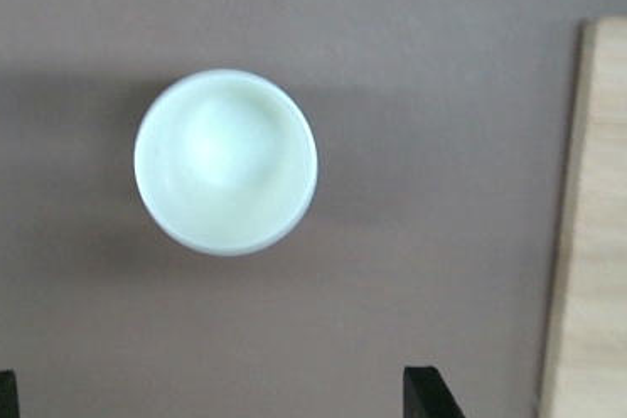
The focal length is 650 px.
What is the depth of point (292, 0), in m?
0.342
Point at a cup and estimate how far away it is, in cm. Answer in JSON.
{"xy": [225, 150], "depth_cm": 34.7}
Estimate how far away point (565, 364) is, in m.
0.346
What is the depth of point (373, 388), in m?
0.363
